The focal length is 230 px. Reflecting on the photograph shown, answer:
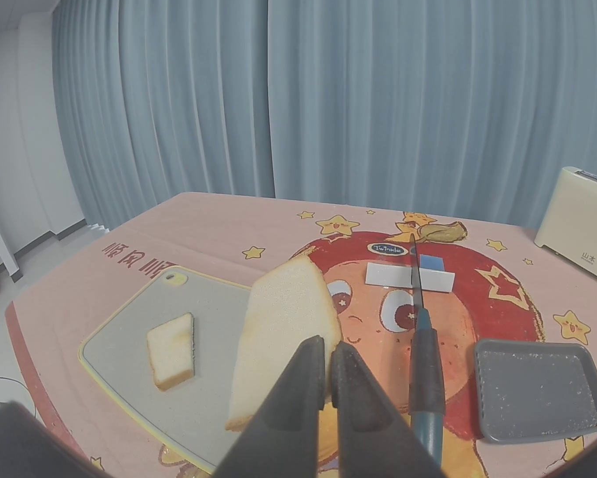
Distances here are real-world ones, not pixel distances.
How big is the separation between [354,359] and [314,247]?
305mm

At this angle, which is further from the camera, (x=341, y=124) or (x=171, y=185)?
(x=171, y=185)

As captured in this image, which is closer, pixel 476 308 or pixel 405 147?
pixel 476 308

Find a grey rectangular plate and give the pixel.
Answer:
(540, 388)

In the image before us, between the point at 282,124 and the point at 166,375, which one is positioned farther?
the point at 282,124

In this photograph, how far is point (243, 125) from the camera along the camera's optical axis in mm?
1011

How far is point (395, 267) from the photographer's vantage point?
27.4cm

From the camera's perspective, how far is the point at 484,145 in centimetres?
67.7

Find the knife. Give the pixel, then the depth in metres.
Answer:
(424, 353), 0.137 metres

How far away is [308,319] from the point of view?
0.320 feet

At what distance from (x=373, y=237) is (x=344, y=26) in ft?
2.963

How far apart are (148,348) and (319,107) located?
3.087 ft

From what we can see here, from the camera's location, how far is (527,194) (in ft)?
2.252

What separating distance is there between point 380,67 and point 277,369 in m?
0.968

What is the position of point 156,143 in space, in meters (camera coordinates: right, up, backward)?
(-0.942, 0.599, -1.309)

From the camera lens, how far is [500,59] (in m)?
0.483

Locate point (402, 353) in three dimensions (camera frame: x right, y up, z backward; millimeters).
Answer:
(100, -115, -198)

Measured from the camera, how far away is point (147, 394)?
17.7cm

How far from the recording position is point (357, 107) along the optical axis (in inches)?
32.05
